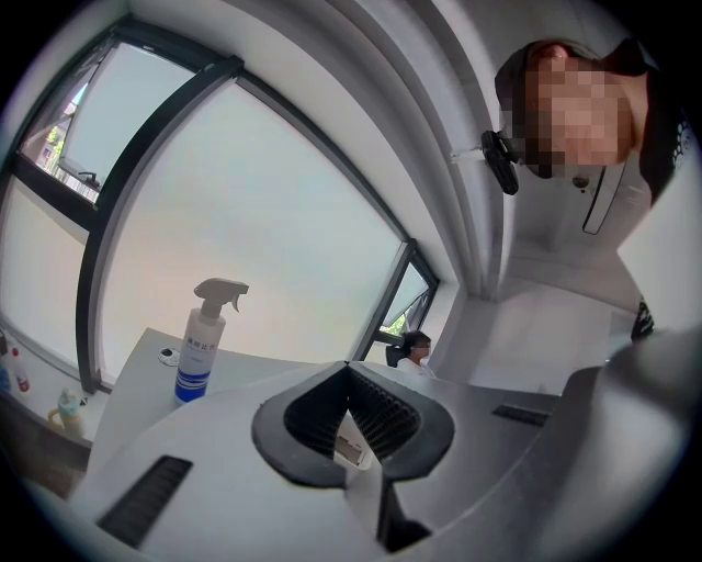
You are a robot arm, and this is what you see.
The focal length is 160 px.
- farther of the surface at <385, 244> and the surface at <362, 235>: surface at <385, 244>
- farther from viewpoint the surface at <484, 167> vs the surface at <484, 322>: surface at <484, 322>
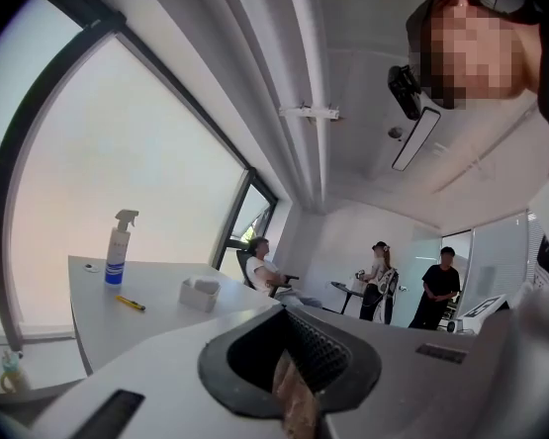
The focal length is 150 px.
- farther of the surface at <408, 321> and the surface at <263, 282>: surface at <408, 321>
